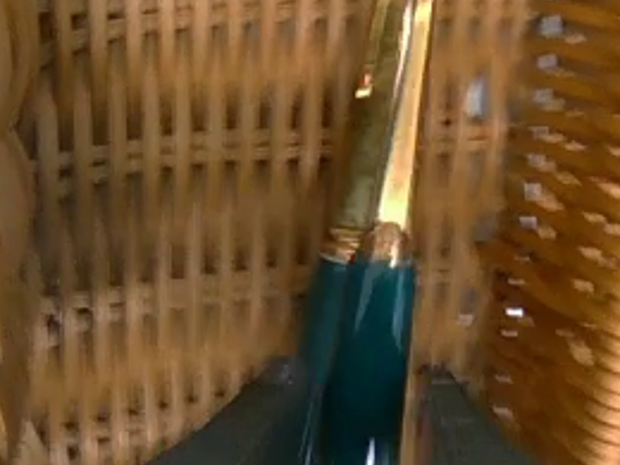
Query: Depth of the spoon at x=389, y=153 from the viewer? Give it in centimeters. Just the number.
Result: 15.1
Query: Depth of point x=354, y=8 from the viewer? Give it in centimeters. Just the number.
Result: 16.3
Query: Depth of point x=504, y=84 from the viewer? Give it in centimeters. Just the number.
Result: 17.4
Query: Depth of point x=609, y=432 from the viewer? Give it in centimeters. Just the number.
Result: 14.1
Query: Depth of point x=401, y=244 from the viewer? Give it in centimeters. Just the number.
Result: 15.1
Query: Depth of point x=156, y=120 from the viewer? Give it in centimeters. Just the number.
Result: 15.9
